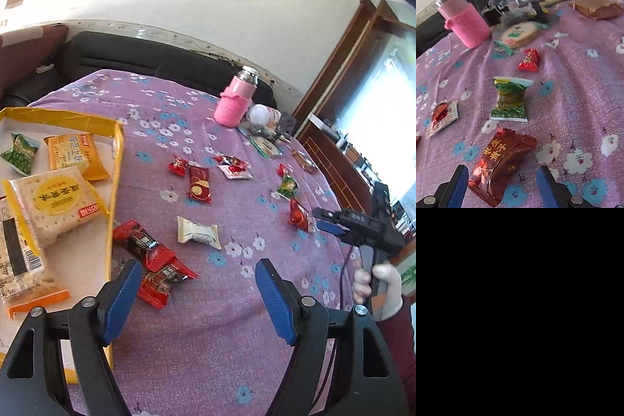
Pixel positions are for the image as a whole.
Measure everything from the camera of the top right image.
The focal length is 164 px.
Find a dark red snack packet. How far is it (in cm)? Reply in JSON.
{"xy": [500, 165], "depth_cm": 14.1}
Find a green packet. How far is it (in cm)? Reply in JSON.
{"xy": [511, 103], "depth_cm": 19.5}
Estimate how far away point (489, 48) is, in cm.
33.4
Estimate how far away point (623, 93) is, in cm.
13.5
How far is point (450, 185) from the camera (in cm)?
8.9
